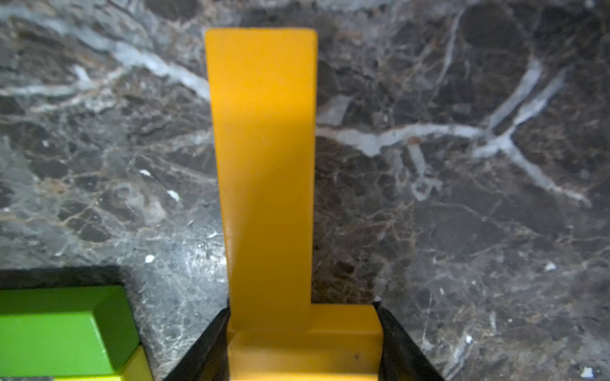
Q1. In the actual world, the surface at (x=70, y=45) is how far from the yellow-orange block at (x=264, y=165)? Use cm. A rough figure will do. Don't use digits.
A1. seven centimetres

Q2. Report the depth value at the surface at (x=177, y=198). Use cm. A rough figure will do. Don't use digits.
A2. eight centimetres

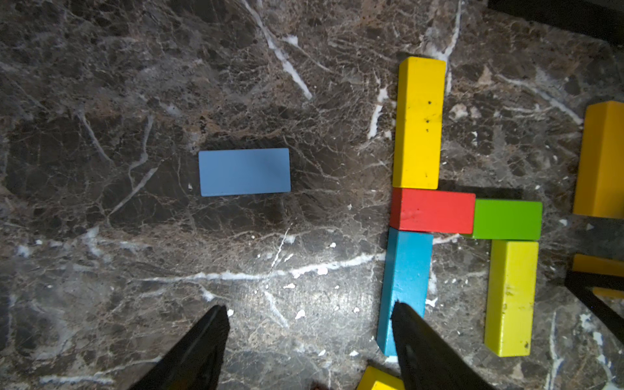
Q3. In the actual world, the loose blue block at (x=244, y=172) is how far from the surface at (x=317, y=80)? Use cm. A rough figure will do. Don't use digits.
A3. eight centimetres

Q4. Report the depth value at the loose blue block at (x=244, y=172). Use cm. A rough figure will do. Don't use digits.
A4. fifteen centimetres

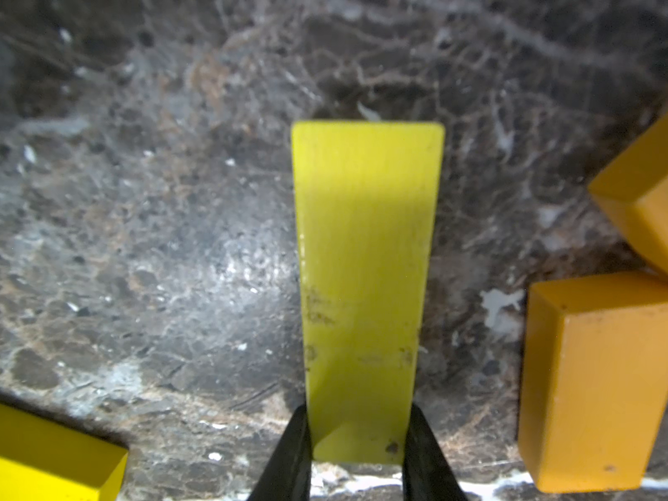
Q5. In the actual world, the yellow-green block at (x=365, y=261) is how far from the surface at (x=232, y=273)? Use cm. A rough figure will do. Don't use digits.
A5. four centimetres

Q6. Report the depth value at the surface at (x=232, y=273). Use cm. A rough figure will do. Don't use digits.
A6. eight centimetres

